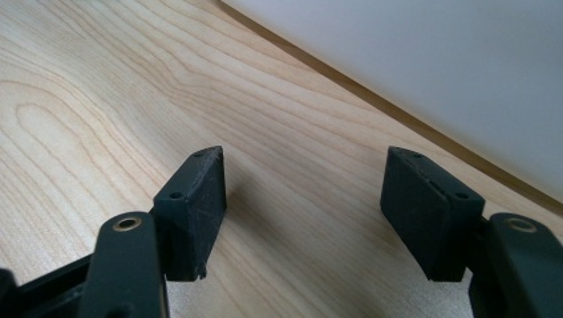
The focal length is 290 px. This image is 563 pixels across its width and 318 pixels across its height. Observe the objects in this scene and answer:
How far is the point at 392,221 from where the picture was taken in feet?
0.319

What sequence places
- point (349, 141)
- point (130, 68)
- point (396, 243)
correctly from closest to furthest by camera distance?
point (396, 243) → point (349, 141) → point (130, 68)

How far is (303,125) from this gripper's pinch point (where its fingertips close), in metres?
0.024

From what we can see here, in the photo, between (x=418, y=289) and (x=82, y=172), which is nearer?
(x=418, y=289)

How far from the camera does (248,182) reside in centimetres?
11.1

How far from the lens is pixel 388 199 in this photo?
0.098 meters

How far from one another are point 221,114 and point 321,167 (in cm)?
5.0

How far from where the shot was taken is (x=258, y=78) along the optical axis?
0.137 meters

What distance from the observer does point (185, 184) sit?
0.068 meters

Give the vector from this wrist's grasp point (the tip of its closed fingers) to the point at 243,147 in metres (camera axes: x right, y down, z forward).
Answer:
(-0.024, -0.011, 0.006)

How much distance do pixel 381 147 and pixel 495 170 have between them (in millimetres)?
45

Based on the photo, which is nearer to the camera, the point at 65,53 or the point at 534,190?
the point at 534,190

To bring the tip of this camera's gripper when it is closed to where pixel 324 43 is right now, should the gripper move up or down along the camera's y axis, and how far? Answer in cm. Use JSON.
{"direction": "up", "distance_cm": 5.5}

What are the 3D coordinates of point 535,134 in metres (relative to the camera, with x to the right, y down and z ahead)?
(0.076, -0.007, 0.085)

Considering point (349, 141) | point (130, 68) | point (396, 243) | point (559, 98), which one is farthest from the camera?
point (130, 68)

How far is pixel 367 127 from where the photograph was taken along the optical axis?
123mm

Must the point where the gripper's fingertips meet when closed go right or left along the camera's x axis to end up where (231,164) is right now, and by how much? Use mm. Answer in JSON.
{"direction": "left", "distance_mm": 28}

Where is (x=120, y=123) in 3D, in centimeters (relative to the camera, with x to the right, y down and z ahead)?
(-6.9, -1.5, 12.4)

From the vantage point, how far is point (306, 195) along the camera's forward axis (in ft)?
0.354

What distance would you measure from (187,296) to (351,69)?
104 mm

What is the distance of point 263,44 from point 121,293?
0.432 ft

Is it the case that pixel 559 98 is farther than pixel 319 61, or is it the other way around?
pixel 319 61

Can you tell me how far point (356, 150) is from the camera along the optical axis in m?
0.117

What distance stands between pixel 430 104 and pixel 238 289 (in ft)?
0.303

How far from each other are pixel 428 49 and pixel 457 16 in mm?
13

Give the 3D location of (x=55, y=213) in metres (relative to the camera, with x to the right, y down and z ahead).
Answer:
(-0.082, 0.020, 0.104)

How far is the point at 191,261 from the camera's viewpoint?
0.067m
